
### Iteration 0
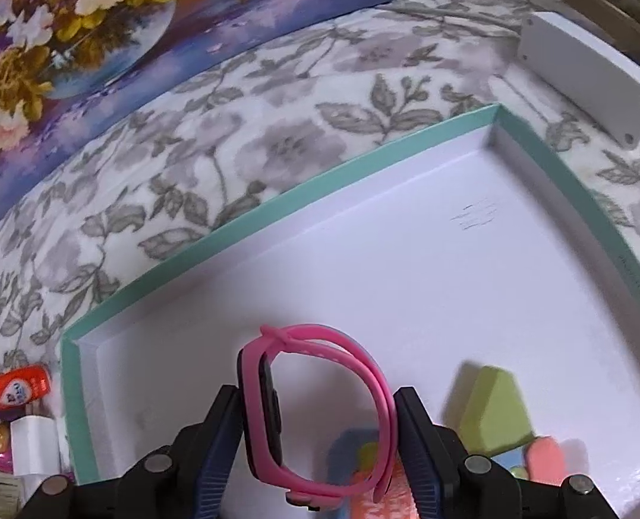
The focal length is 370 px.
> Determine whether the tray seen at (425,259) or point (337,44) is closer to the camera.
the tray seen at (425,259)

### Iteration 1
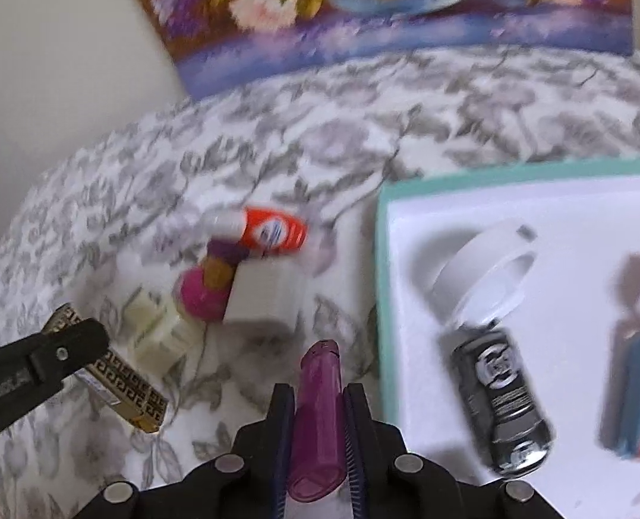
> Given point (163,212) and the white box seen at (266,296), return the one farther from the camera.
point (163,212)
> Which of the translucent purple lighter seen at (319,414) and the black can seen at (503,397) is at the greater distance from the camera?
the black can
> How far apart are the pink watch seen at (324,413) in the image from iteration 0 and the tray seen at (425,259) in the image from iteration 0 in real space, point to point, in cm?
8.7 centimeters
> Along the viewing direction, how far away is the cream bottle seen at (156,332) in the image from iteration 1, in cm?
22.0 centimeters

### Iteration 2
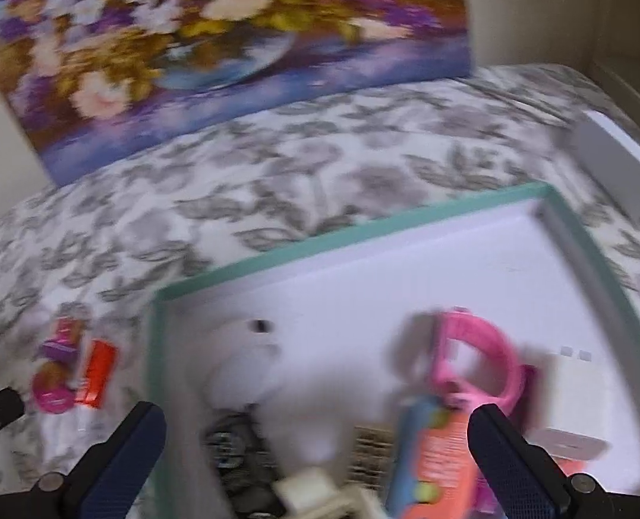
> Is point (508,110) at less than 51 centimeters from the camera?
yes
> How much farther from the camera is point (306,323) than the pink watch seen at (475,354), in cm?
3.4 centimeters
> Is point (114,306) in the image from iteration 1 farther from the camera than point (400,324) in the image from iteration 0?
yes
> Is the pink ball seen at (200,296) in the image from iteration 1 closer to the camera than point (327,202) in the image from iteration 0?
no
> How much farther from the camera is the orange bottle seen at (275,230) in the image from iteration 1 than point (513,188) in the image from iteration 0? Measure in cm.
5.6 centimeters
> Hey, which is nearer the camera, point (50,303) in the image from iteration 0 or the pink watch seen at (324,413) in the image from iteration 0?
the pink watch seen at (324,413) in the image from iteration 0
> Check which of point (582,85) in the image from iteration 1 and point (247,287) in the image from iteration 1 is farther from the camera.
point (582,85) in the image from iteration 1
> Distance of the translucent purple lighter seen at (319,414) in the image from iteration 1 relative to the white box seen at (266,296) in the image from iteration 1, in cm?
11.0 centimeters
